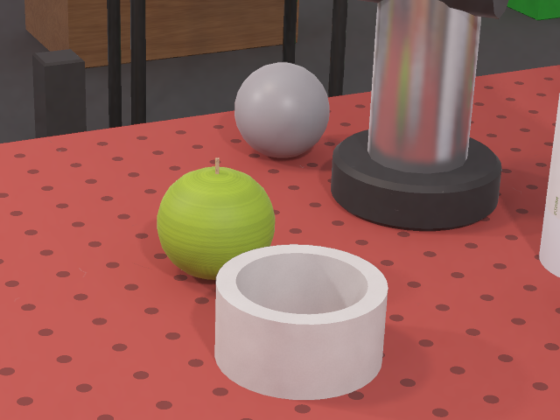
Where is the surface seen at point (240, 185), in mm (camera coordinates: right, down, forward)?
(-25, -15, 862)

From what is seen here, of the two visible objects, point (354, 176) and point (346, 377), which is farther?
point (354, 176)

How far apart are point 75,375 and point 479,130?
1.634 ft

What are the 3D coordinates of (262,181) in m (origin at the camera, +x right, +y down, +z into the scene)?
(-0.013, -0.022, 1.038)

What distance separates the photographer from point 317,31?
377.6 centimetres

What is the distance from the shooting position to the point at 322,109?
1.05 meters

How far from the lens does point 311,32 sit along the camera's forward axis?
3767 millimetres

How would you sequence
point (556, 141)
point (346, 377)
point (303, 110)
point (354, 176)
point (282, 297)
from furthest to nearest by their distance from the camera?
point (303, 110) > point (354, 176) > point (556, 141) > point (282, 297) > point (346, 377)

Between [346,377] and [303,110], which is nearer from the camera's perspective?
[346,377]

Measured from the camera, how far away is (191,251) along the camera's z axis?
2.803 feet

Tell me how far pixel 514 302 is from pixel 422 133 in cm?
15.0

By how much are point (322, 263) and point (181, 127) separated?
1.138ft

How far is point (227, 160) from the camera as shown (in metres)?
1.07

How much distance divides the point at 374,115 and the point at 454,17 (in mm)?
96

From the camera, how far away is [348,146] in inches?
39.96

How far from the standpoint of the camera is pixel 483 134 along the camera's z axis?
114.6 centimetres

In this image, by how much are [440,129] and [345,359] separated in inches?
10.16

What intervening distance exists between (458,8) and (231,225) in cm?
22.1

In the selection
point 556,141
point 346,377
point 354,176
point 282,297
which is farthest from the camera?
point 354,176

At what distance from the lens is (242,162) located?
3.514 ft

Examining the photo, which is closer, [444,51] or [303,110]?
[444,51]

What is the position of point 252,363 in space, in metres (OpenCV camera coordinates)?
(-0.015, 0.085, 0.761)

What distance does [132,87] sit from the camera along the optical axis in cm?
253.0
